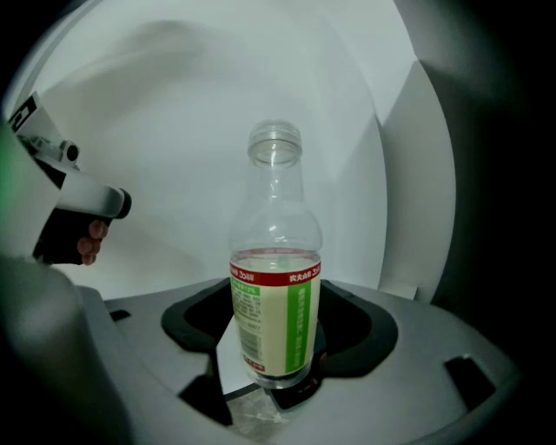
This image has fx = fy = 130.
If you measured from the camera, would the spot at pixel (291,298) or the spot at pixel (354,122) be closer?

the spot at pixel (291,298)

Length of the straight line joining the spot at pixel (291,298) and the spot at pixel (354,122)? [cm] Roughly is fine.

41 centimetres

Range to the spot at pixel (379,195)? [cm] Roughly is fine.

27 centimetres

what depth is the spot at pixel (351,233) at
[cm] Roughly is fine.

34 centimetres

How far is the spot at pixel (383,270) from where the picture was taken? [cm] Roughly is fine.

29 centimetres

The spot at pixel (331,131) is how far from the spot at pixel (383,270)? [cm] Roughly is fine.

42 centimetres

Let me know the depth of the spot at pixel (331,131). [cm] Roughly is fine.

33 centimetres

